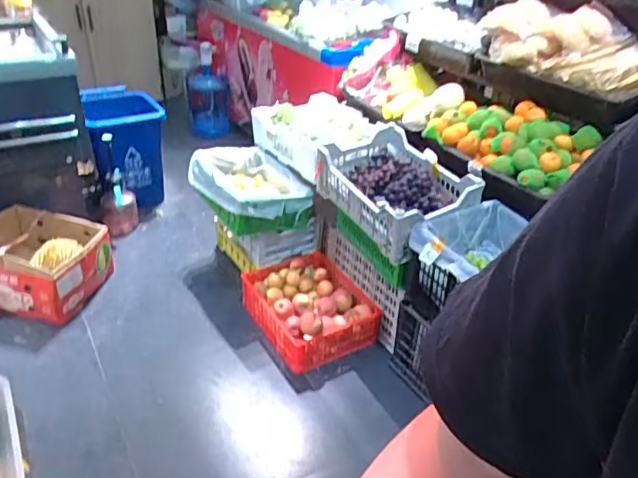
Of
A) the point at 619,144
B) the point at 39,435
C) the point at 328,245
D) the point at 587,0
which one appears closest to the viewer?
the point at 619,144

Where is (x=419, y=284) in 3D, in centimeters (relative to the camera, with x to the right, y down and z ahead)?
(30.4, 13.7, 163.2)

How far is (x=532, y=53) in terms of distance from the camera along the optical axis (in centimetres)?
165.7

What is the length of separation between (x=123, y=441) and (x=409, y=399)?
84.5cm

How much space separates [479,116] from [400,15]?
0.636m

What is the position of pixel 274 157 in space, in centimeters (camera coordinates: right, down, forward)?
(-17.3, -31.5, 208.3)

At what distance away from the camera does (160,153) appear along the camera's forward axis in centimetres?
239.6

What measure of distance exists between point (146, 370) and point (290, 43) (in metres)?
1.458

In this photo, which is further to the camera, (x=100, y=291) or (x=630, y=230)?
(x=100, y=291)

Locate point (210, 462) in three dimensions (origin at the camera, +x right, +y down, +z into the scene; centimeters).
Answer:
(-30.4, 62.5, 150.9)

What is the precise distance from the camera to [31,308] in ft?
6.037

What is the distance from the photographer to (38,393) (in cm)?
156.6

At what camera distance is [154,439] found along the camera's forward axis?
1547mm

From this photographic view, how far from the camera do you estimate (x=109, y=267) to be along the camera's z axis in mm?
2074

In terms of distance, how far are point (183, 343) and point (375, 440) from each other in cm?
72.6

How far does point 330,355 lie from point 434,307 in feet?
1.304

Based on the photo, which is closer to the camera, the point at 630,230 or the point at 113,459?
the point at 630,230

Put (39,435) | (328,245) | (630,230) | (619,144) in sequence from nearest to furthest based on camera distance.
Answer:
(630,230)
(619,144)
(39,435)
(328,245)

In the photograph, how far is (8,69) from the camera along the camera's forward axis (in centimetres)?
189.0

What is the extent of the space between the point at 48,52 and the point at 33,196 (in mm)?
556

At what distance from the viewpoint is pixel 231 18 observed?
2.653 m

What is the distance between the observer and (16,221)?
194.8cm
